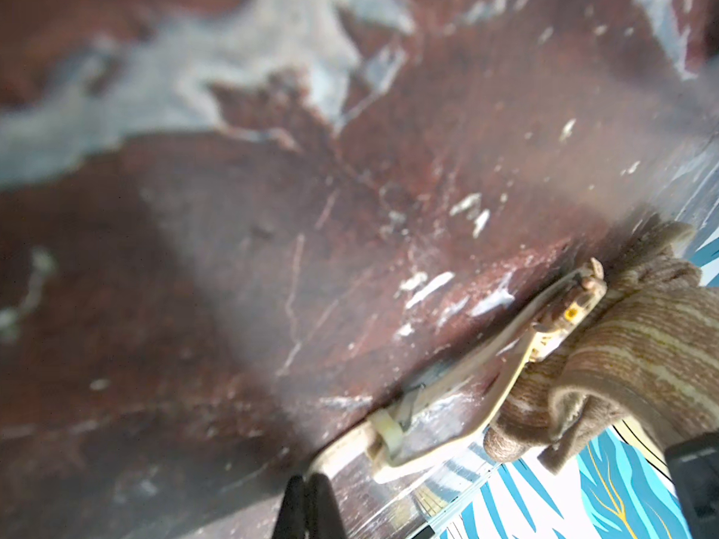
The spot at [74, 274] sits 3.1 cm from the camera.
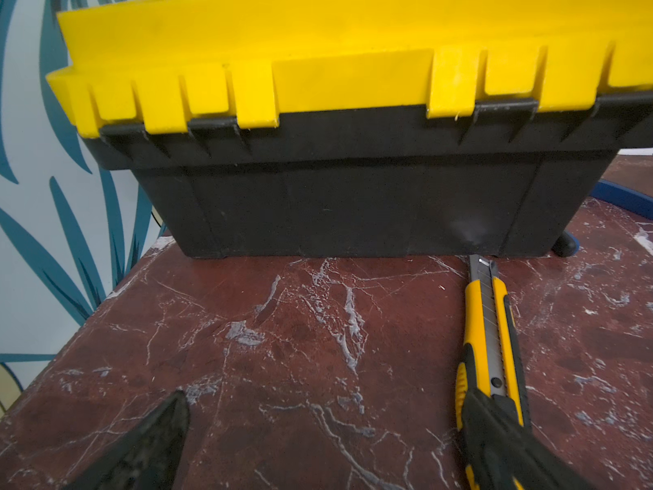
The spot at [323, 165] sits 18.0 cm from the camera.
